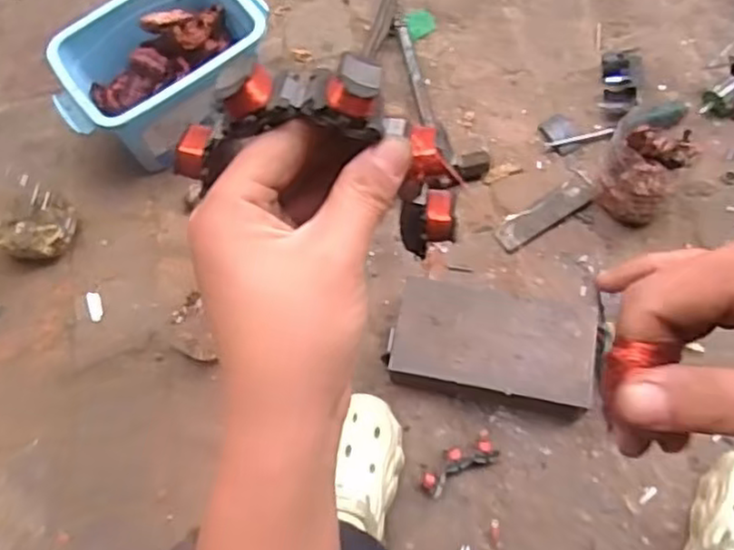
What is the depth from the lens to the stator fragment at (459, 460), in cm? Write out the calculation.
Edge pixels: (419, 487), (493, 443)
Physical size across the line of sight ≈ 9.9 cm
Size in the image = √((493 − 419)² + (487 − 443)²) = 86 px
Focal length ≈ 700 px
Depth = focal length × physical size / size in the image = 700 × 9.9 / 86 = 80.6 cm
